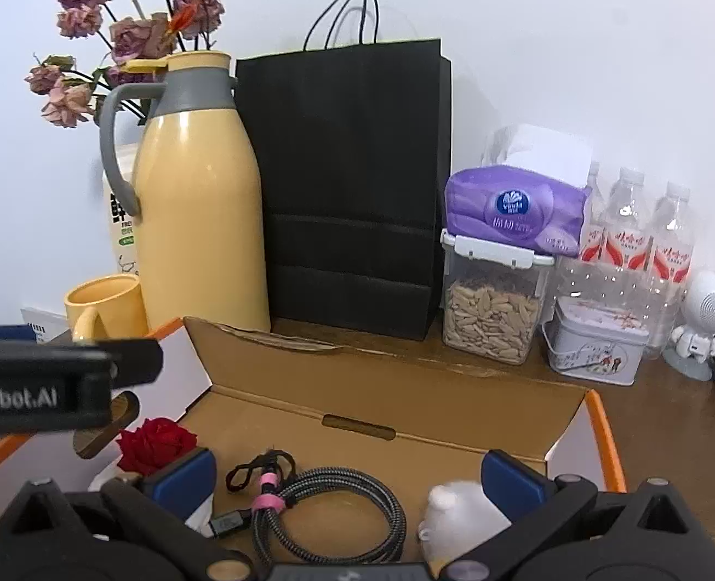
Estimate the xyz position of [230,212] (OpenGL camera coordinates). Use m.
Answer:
(-0.118, 0.076, -0.366)

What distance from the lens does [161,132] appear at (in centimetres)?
33.0

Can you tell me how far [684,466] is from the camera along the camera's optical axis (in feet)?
0.806

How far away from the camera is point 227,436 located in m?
0.290

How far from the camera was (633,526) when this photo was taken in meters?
0.055

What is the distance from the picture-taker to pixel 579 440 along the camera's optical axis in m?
0.221

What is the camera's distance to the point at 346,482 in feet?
0.784

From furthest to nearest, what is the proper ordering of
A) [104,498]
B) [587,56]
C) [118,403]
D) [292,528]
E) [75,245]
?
[75,245], [587,56], [118,403], [292,528], [104,498]

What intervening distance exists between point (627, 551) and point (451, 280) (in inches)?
14.75

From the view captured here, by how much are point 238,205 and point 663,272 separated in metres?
0.480

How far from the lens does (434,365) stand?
0.887ft

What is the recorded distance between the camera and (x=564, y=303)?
41.3 centimetres

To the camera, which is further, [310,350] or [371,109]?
[371,109]

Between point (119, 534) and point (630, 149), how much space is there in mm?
569

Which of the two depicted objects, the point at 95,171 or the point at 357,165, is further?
the point at 95,171

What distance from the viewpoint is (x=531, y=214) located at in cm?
34.6

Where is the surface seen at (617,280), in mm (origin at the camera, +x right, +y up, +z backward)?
(310, 23, -418)

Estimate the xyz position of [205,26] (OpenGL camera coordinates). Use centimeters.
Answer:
(-15.7, 29.3, -35.1)

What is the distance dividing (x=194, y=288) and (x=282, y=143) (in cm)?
20.0

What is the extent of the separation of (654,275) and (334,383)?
1.303 ft

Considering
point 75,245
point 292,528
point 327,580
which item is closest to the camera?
point 327,580

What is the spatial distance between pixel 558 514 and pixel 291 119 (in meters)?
0.459

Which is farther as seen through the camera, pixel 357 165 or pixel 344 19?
pixel 344 19
